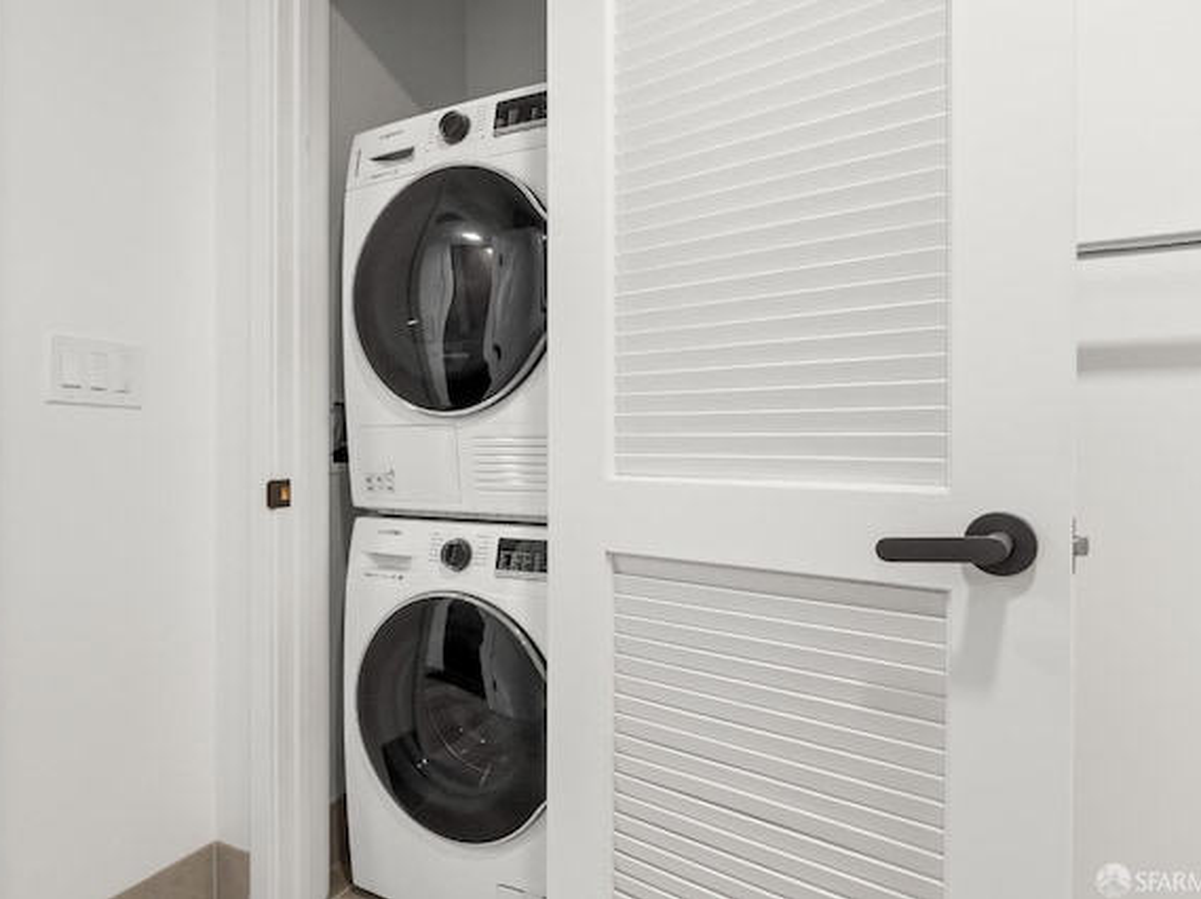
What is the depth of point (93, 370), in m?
1.17
